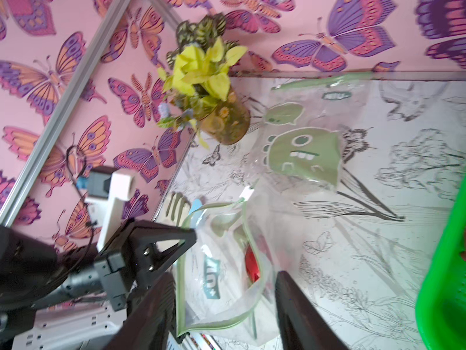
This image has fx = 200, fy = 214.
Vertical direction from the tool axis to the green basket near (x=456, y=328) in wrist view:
down
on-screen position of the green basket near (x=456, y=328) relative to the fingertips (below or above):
below
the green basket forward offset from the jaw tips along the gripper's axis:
10.7 centimetres
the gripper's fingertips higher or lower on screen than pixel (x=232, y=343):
higher
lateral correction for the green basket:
right
